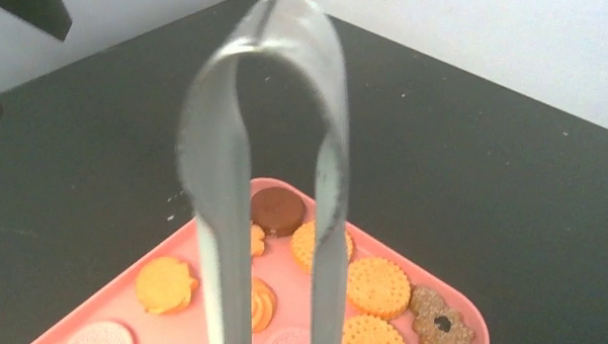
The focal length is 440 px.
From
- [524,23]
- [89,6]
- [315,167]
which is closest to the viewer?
[315,167]

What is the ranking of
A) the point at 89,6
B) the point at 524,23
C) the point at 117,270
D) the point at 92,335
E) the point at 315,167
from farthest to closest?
the point at 89,6 > the point at 524,23 > the point at 315,167 > the point at 117,270 > the point at 92,335

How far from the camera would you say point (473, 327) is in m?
0.303

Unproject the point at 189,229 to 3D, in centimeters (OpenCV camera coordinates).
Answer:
(-8.9, 4.4, 33.5)

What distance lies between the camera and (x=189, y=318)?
29.2 centimetres

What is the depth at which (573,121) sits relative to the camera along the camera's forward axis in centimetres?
49.6

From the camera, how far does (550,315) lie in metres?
0.323

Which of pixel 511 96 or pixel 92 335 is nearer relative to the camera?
pixel 92 335

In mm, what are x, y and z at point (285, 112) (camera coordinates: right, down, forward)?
(-20, -63, 470)

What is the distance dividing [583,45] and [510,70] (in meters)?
0.079

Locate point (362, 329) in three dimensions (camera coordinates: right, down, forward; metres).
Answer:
(0.037, 0.102, 0.289)

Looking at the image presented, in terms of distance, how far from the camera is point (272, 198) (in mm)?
355

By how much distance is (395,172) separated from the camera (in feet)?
1.363

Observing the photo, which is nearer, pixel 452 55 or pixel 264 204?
pixel 264 204

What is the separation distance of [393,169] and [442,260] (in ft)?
0.334

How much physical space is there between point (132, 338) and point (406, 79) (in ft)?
1.347

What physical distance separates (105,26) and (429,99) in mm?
433

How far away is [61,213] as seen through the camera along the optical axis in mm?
349

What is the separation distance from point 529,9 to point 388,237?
32.4 centimetres

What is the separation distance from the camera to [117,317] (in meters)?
0.288

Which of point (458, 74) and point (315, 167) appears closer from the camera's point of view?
point (315, 167)

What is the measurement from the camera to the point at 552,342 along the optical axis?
309 millimetres

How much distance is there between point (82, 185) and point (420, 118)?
0.344 meters
